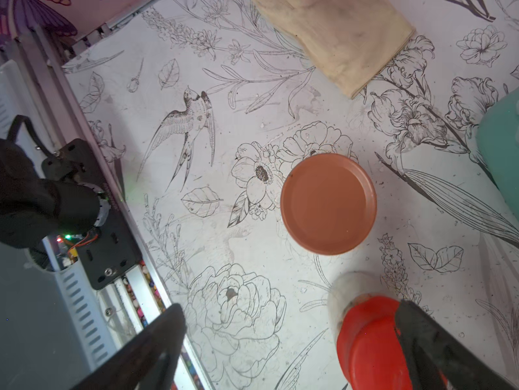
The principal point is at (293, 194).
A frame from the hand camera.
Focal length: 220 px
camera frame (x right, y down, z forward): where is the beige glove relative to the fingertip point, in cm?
(8.4, -26.1, 22.0)

